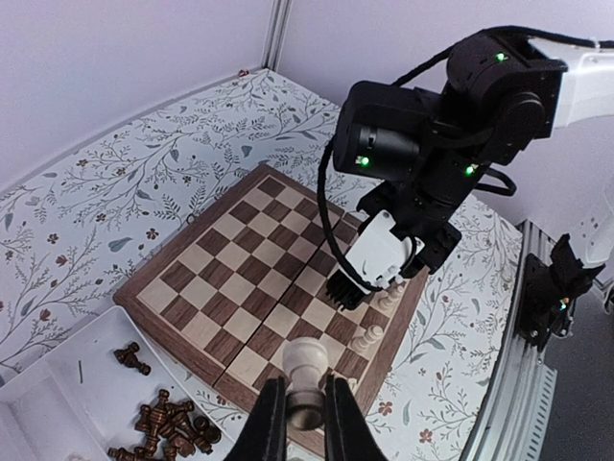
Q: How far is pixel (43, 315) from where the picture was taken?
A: 28.2 cm
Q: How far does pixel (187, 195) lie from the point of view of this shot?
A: 43.9 cm
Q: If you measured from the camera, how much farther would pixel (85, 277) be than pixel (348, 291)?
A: 5.4 cm
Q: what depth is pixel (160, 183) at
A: 44.1 cm
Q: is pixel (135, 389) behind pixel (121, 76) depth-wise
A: No
